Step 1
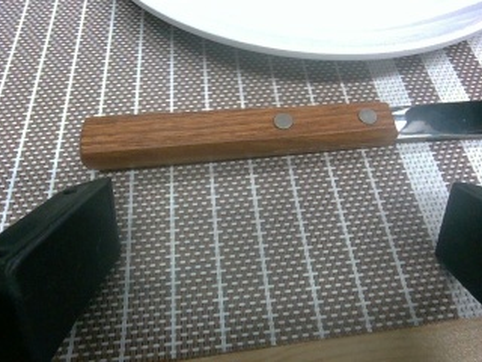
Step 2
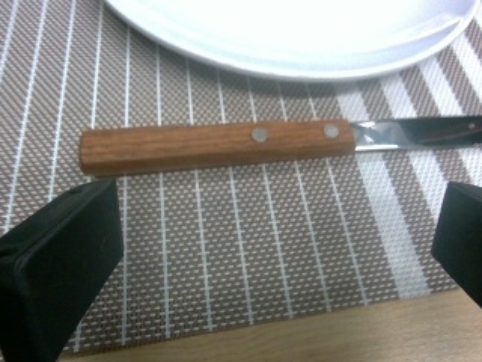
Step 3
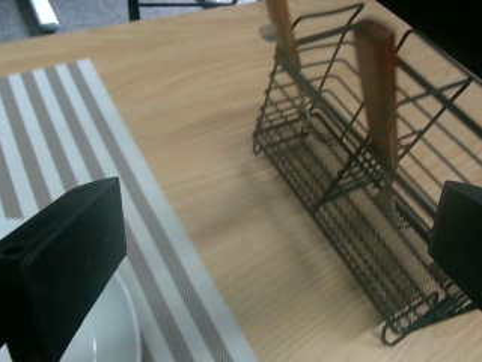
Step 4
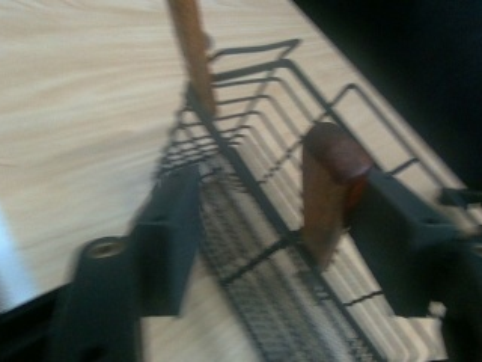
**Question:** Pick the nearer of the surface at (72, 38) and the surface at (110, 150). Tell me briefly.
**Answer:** The nearer one is the surface at (110, 150).

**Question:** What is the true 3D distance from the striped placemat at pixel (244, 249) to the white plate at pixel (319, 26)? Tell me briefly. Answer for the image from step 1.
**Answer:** Straight line: 0.096 m.

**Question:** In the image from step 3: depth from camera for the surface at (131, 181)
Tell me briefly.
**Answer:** Looks like 0.291 m.

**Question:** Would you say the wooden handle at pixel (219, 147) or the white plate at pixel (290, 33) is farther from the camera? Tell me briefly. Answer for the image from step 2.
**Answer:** The white plate is further away.

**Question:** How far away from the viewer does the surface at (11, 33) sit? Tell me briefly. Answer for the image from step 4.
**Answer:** The camera is 0.295 m from the surface at (11, 33).

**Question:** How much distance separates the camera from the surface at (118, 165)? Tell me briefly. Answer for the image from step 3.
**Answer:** 0.299 m or so.

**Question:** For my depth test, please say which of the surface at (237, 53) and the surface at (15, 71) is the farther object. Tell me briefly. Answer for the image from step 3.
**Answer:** The surface at (237, 53) is the more distant one.

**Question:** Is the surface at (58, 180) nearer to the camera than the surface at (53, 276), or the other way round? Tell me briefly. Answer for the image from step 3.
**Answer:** The surface at (53, 276) is in front.

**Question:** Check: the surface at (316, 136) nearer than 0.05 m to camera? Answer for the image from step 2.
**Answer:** No.

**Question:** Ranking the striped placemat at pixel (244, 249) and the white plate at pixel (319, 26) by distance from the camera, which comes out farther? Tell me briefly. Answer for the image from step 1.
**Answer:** The white plate lies farther out.

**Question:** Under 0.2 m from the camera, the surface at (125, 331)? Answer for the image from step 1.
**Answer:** Yes.

